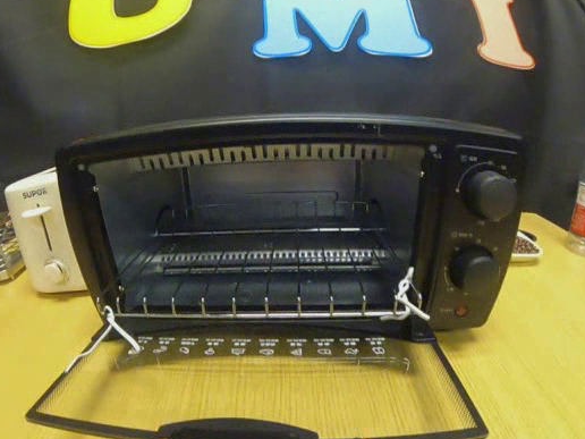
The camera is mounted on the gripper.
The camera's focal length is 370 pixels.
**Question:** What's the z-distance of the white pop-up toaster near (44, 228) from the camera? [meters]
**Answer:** 0.341 m.

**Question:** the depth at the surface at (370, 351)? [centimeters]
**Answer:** 26.7 cm.

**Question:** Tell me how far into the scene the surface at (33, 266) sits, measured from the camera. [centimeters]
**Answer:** 35.6 cm.

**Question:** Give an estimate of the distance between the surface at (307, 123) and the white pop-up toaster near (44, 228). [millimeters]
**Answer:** 305 mm.

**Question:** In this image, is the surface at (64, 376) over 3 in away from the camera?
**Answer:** Yep.

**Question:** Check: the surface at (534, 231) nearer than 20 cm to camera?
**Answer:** Nope.

